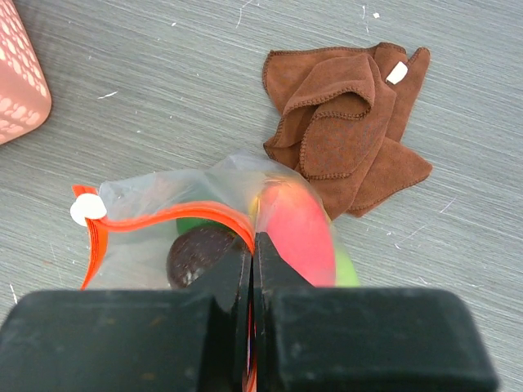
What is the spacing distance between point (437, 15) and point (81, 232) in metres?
0.525

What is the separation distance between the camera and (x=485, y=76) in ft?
1.334

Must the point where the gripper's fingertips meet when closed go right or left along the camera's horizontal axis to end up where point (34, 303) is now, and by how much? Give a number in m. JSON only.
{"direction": "left", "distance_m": 0.022}

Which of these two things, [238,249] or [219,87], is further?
[219,87]

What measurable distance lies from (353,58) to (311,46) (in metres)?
0.075

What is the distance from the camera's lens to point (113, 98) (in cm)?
39.2

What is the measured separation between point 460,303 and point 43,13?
0.534 m

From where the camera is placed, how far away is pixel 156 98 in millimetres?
393

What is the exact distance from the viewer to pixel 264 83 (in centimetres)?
39.3

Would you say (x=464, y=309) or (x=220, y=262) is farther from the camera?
(x=220, y=262)

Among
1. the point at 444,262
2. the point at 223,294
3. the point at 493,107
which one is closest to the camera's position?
the point at 223,294

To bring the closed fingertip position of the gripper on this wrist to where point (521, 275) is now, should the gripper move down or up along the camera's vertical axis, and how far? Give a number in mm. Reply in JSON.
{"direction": "down", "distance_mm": 72}

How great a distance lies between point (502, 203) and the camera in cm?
38.6

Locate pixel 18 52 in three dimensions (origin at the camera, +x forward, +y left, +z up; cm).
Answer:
(33.1, 24.9, 15.4)

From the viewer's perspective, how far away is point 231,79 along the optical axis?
0.399m

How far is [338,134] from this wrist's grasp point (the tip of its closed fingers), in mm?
224

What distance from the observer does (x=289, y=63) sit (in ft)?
1.305

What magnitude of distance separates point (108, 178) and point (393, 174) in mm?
328

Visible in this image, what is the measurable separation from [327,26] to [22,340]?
0.462m

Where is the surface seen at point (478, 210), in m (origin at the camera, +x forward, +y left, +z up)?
(0.384, -0.267, -0.013)

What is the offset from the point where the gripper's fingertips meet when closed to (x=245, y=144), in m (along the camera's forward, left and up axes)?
(0.238, 0.012, 0.084)

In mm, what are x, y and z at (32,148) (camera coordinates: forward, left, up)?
(382, 270, 62)

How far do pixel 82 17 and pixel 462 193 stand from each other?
0.525 metres

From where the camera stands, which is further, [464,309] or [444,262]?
[444,262]

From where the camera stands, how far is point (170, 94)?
394 mm

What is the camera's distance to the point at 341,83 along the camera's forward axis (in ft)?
1.053

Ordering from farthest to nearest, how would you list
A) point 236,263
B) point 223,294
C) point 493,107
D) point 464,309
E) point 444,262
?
1. point 493,107
2. point 444,262
3. point 236,263
4. point 223,294
5. point 464,309
